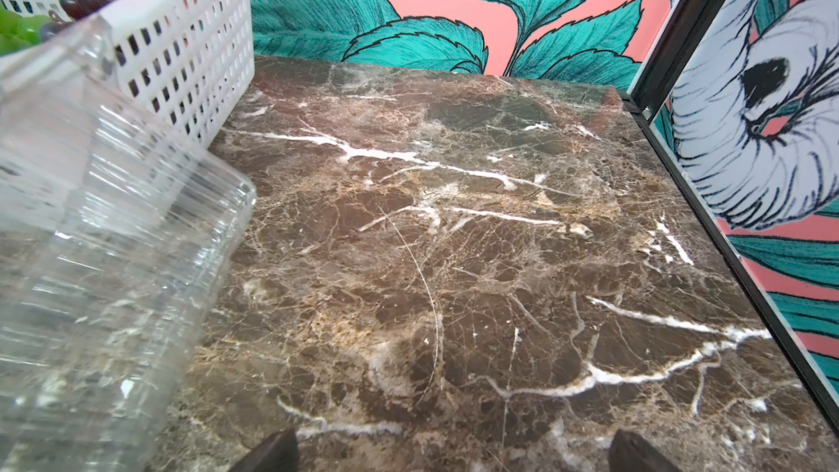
Lining my fingers up with the white basket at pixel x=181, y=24 takes a sideways move of 15 cm to the left.
Aiming the end effector at the white basket requires, in the camera image, a move up.
